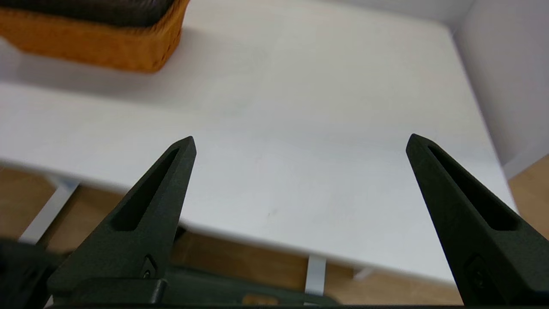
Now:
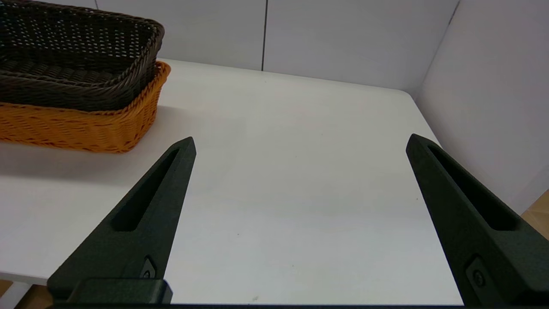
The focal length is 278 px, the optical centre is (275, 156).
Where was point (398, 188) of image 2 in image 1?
[414, 127]
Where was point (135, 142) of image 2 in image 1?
[162, 63]
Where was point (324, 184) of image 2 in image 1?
[342, 117]
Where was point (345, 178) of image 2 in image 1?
[364, 113]
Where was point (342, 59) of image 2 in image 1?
out of view
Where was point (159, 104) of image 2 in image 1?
[184, 24]
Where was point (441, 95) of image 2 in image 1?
[481, 34]
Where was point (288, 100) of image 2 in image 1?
[315, 29]
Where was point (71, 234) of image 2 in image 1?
[113, 143]
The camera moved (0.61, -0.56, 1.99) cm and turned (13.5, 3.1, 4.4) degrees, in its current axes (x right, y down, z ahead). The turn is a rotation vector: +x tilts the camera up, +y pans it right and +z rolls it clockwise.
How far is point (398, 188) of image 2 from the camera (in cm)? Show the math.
Match in image 1: (414, 127)
Lens distortion: small
With the camera's turn undone = (414, 127) rotated by (-13.5, -3.1, -4.4) degrees = (395, 183)
Parallax in y = 183 - 188 = -5 px, too small to triangulate
Estimated depth ≈ 36.8 cm
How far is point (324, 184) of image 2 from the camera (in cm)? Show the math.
Match in image 1: (342, 117)
Lens distortion: small
With the camera's turn undone = (342, 117) rotated by (-13.5, -3.1, -4.4) degrees = (325, 178)
Parallax in y = 178 - 184 = -6 px, too small to triangulate
Estimated depth ≈ 36.4 cm
